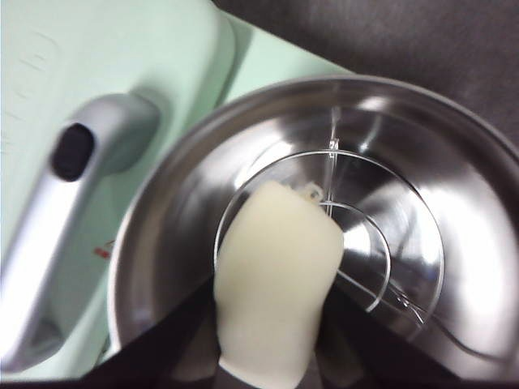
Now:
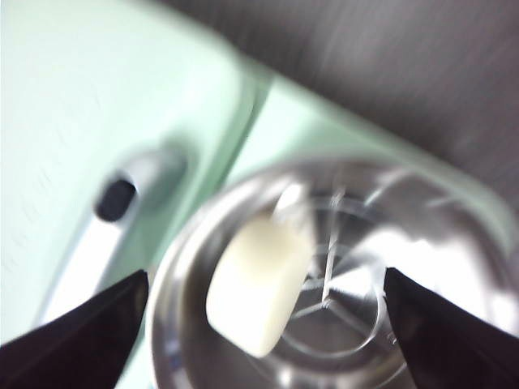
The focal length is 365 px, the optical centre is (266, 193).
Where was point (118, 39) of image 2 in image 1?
out of view
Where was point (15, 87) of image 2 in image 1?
out of view
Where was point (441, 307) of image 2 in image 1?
on the gripper
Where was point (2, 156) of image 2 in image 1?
out of view
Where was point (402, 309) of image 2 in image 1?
on the gripper
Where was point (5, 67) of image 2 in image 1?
out of view
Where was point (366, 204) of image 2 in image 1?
[357, 154]
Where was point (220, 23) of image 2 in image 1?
out of view
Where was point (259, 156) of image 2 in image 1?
hidden
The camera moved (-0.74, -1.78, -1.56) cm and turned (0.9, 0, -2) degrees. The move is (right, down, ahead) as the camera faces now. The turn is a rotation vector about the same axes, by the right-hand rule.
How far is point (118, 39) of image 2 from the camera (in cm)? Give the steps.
Same point in image 1: out of view, so can't triangulate
Estimated depth ≈ 18.8 cm
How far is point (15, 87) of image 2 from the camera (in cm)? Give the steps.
Same point in image 1: out of view, so can't triangulate
Estimated depth ≈ 20.3 cm
